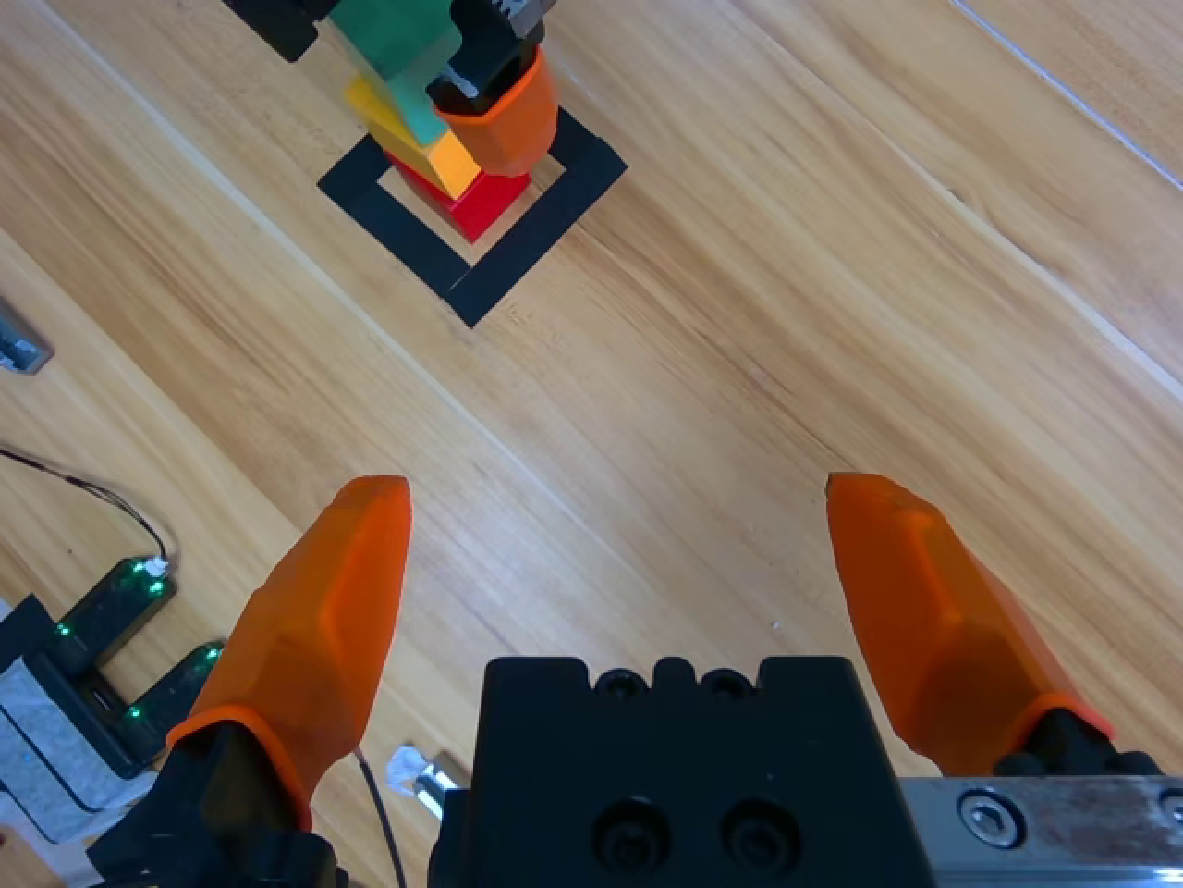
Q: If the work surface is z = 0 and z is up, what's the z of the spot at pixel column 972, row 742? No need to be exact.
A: It's 213 millimetres up.
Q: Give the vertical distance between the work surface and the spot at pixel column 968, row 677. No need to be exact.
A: It's 213 millimetres up.
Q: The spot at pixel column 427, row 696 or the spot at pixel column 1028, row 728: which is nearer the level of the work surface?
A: It's the spot at pixel column 427, row 696.
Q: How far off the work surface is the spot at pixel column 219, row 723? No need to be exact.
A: Its height is 235 millimetres.
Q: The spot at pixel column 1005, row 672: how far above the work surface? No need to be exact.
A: It's 218 millimetres up.
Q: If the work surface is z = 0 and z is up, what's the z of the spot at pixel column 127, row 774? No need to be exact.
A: It's 19 millimetres up.
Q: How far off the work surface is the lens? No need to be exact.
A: It's 319 millimetres up.
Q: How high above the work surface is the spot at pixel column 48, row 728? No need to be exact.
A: It's 21 millimetres up.
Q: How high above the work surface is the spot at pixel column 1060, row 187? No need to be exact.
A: Its height is 0 millimetres.
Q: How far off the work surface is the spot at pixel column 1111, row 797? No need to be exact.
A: Its height is 240 millimetres.
